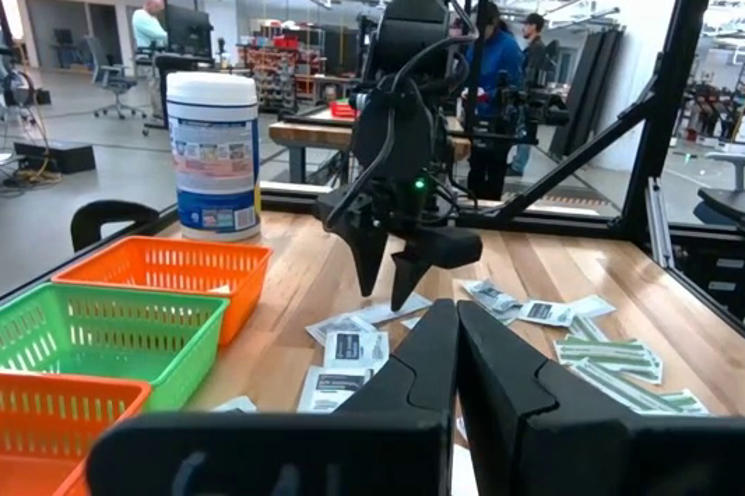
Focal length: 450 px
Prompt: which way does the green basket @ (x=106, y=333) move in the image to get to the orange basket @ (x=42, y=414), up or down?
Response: Down

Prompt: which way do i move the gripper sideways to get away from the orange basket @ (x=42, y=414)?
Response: Right

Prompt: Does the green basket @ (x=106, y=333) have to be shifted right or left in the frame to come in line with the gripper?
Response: Right

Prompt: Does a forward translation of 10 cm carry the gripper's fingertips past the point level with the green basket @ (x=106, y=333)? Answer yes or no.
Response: No

